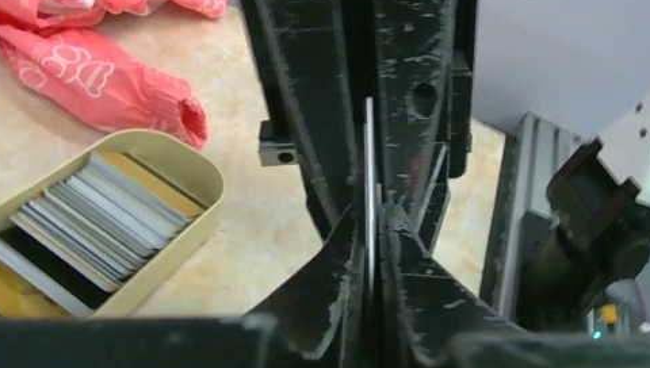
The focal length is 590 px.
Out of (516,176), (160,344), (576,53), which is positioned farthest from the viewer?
(576,53)

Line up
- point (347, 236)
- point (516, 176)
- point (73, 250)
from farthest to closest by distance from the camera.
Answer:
point (516, 176) > point (73, 250) > point (347, 236)

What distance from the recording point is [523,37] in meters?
0.718

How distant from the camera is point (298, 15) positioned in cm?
15.5

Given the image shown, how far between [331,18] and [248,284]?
32.1cm

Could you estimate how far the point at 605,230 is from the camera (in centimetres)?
42.3

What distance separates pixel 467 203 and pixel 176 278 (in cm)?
30.5

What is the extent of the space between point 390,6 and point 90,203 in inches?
12.59

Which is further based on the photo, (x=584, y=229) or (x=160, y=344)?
(x=584, y=229)

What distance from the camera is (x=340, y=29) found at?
0.157m

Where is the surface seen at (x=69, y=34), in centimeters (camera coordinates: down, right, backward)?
(-14.2, -24.0, -56.4)

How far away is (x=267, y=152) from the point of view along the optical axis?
22.4 centimetres

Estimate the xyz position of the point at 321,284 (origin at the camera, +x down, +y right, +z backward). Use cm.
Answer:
(1.6, 0.0, -9.4)

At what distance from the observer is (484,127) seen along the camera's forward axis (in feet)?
2.367

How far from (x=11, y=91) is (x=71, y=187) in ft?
0.532

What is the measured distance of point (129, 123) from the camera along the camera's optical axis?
1.615 ft

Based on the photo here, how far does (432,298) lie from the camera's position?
8.8 cm

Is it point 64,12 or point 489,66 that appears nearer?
point 64,12

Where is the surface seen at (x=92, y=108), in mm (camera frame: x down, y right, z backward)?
(-62, -188, -488)

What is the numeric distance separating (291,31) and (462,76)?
6.3 centimetres

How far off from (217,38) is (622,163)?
460 millimetres

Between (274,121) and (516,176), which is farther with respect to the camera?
(516,176)

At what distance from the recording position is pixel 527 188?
0.644 meters
